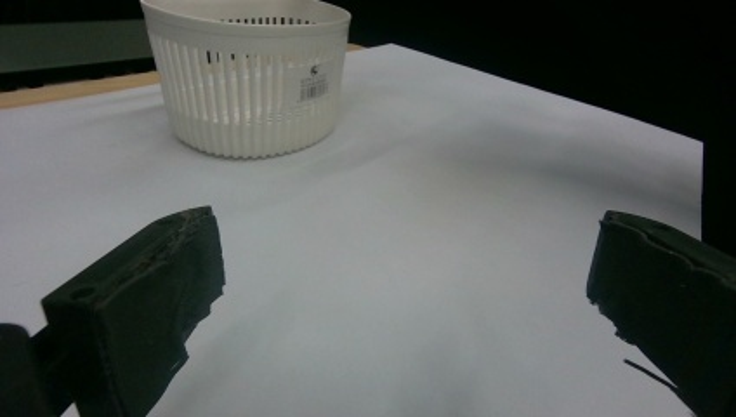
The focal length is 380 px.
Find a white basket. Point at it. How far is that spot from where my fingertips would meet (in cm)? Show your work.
Where the fingertips would meet: at (400, 233), depth: about 11.4 cm
White basket: at (249, 54), depth: about 24.9 cm
Ahead = object depth - fingertip depth = 24.9 - 11.4 = 13.5 cm
Right of the fingertips: about -8.9 cm
Down from the fingertips: about -11.0 cm
Distance = sqrt(ahead^2 + right^2 + down^2) = sqrt(13.5^2 + (-8.9)^2 + (-11.0)^2) = 19.6 cm
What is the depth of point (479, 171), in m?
0.34
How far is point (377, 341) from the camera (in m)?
0.18
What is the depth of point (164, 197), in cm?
24.9
